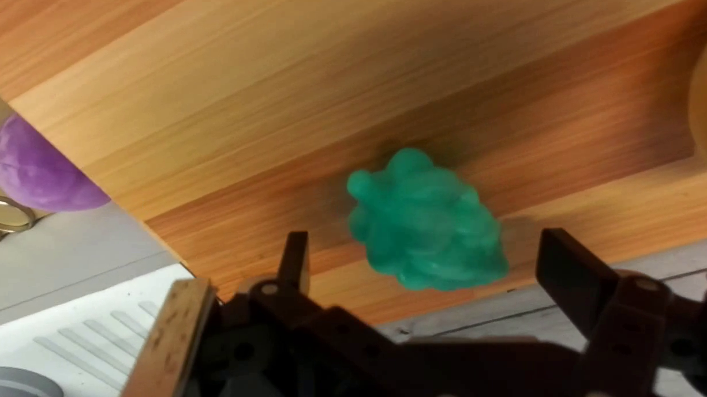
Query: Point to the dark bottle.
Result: I can't answer that: there isn't a dark bottle in the photo.
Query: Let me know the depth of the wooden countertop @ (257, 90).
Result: about 136 millimeters
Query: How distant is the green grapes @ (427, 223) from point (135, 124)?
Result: about 103 millimeters
